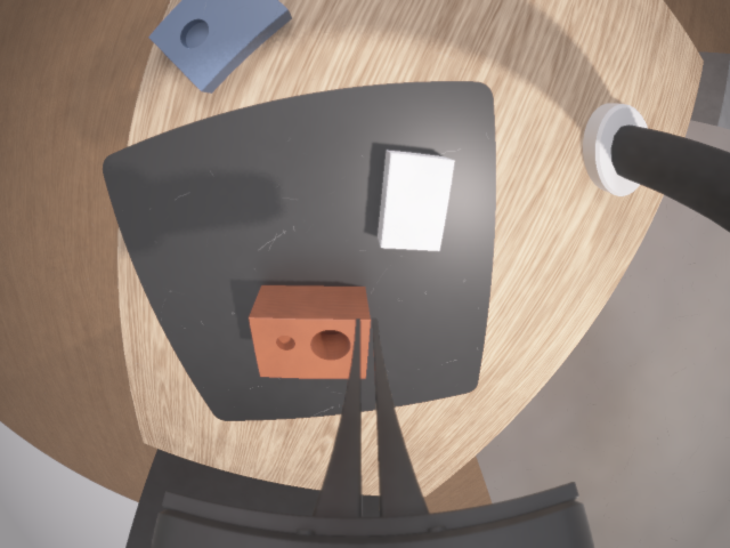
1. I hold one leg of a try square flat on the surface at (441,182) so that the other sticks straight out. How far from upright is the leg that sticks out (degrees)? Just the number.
0
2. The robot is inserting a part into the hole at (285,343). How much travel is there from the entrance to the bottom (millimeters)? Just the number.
8
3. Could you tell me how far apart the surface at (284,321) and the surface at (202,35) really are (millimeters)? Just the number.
219
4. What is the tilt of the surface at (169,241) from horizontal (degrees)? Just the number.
0
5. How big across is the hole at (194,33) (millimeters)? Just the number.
22
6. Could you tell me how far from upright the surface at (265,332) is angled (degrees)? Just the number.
90
